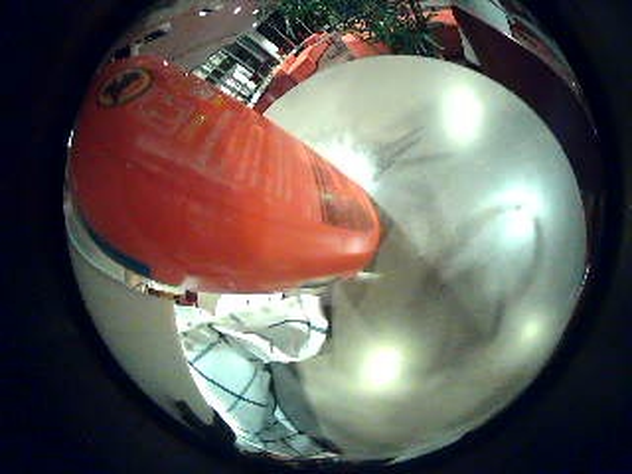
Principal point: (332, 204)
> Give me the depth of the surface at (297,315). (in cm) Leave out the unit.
9.4
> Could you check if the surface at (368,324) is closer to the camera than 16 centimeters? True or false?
True
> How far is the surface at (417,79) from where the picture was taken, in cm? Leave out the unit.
11.9
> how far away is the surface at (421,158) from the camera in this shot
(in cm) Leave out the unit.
9.8
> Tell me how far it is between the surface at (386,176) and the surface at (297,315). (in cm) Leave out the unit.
12.8
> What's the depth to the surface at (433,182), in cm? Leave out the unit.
8.9
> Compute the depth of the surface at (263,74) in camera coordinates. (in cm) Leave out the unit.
372.9
